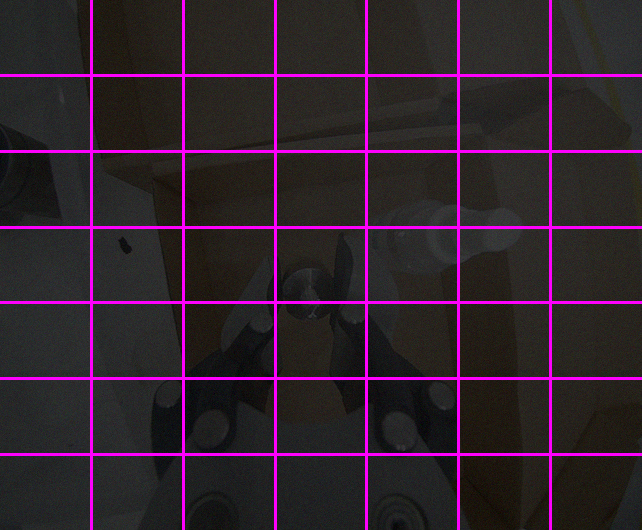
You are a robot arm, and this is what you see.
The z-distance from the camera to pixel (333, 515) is 4.6 cm.
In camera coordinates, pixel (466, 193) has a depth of 18.3 cm.
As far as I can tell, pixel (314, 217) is 21.1 cm from the camera.
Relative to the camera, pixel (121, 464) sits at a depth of 20.7 cm.
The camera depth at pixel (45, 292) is 18.9 cm.
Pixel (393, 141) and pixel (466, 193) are 7.6 cm apart.
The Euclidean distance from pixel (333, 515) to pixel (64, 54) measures 21.1 cm.
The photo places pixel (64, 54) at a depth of 10.6 cm.
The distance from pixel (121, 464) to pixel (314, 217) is 27.6 cm.
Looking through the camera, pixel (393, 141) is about 15.1 cm away.
